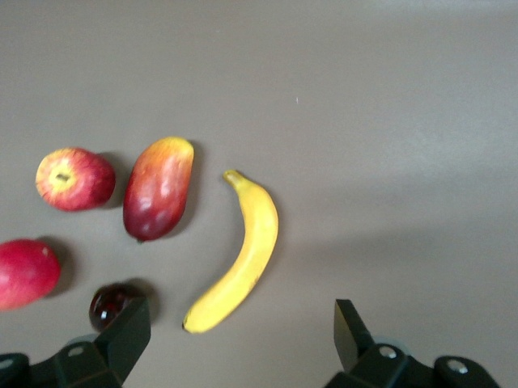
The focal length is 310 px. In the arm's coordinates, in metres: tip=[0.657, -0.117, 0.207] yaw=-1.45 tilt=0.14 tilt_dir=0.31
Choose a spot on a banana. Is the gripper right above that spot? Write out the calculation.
Banana: pixel (243, 251)
Going straight down, the gripper lands at: (256, 262)
Error right in the image ≈ -0.015 m
Error up in the image ≈ 0.012 m
Image right, in the arm's axes = (cos(yaw), sin(yaw)) = (cos(-1.45), sin(-1.45)) = (0.121, -0.993)
Image up, in the arm's axes = (-sin(yaw), cos(yaw)) = (0.993, 0.121)
Move = error right × image right + error up × image up = -0.015 × (0.121, -0.993) + 0.012 × (0.993, 0.121) = (0.010, 0.016) m
New position = tip + move = (0.657, -0.117) + (0.010, 0.016) = (0.667, -0.101) m
Length of the move = √(0.010² + 0.016²) = 0.019 m
Lined up (within 0.02 m)? 0.019 < 0.02, so yes
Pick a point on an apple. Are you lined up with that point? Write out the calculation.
Apple: pixel (74, 177)
Going straight down, the gripper lands at: (256, 262)
Error right in the image ≈ -0.183 m
Error up in the image ≈ 0.094 m
Image right, in the arm's axes = (cos(yaw), sin(yaw)) = (cos(-1.45), sin(-1.45)) = (0.121, -0.993)
Image up, in the arm's axes = (-sin(yaw), cos(yaw)) = (0.993, 0.121)
Move = error right × image right + error up × image up = -0.183 × (0.121, -0.993) + 0.094 × (0.993, 0.121) = (0.071, 0.193) m
New position = tip + move = (0.657, -0.117) + (0.071, 0.193) = (0.728, 0.076) m
Length of the move = √(0.071² + 0.193²) = 0.206 m
Lined up (within 0.02 m)? 0.206 ≥ 0.02, so no
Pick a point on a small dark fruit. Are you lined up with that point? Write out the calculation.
Small dark fruit: pixel (110, 304)
Going straight down, the gripper lands at: (256, 262)
Error right in the image ≈ -0.156 m
Error up in the image ≈ -0.040 m
Image right, in the arm's axes = (cos(yaw), sin(yaw)) = (cos(-1.45), sin(-1.45)) = (0.121, -0.993)
Image up, in the arm's axes = (-sin(yaw), cos(yaw)) = (0.993, 0.121)
Move = error right × image right + error up × image up = -0.156 × (0.121, -0.993) + (-0.040) × (0.993, 0.121) = (-0.059, 0.150) m
New position = tip + move = (0.657, -0.117) + (-0.059, 0.150) = (0.598, 0.033) m
Length of the move = √((-0.059)² + 0.150²) = 0.161 m
Lined up (within 0.02 m)? 0.161 ≥ 0.02, so no
